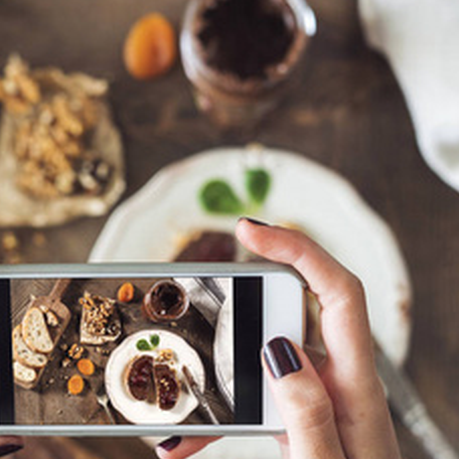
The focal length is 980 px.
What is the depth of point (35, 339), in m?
0.451
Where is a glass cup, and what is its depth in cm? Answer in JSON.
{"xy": [240, 41], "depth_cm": 55.5}
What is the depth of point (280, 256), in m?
0.447
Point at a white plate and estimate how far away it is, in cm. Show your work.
Pixel: (282, 204)
Edges: (154, 176), (407, 345)
Span in pixels = sqrt((407 - 154)^2 + (345 - 176)^2) = 304 px
Actual span ≈ 17.8 cm
Depth = focal length * actual span / span in pixels = 980 * 17.8 / 304 = 57.4 cm
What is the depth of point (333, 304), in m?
0.447
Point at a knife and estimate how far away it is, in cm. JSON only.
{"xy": [435, 445], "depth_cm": 56.7}
